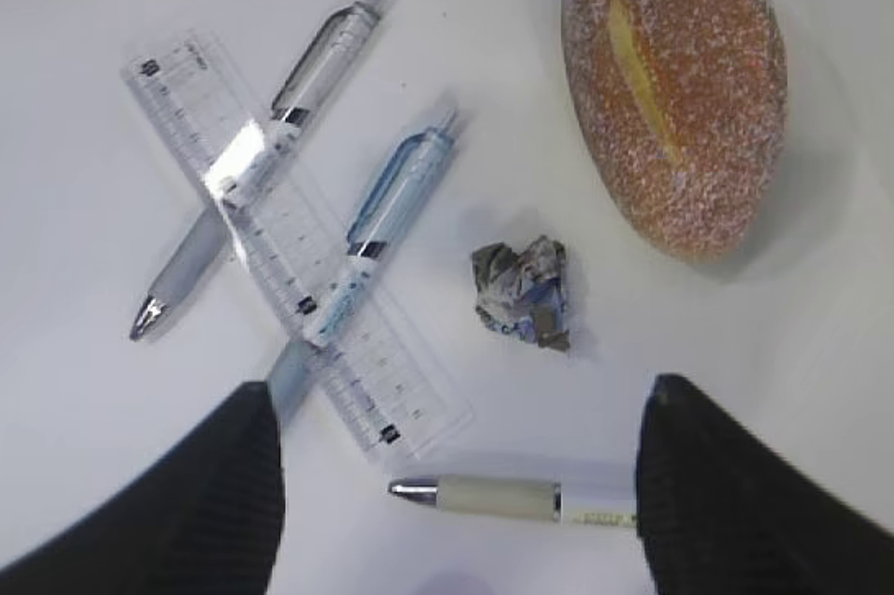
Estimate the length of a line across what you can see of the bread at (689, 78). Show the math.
Physical span ≈ 6.1 cm
Opposite edges: (574, 102), (785, 60)
Span in the image = √((785 − 574)² + (102 − 60)²) = 215 px
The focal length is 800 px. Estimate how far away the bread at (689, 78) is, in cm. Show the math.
Depth = focal length × physical span ÷ span in the image = 800 × 6.1 ÷ 215 = 22.7 cm
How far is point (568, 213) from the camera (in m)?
0.282
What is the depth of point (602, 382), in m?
0.272
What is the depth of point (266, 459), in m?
0.105
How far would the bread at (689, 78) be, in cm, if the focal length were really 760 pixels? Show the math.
Depth = focal length × physical span ÷ span in the image = 760 × 6.1 ÷ 215 = 21.6 cm
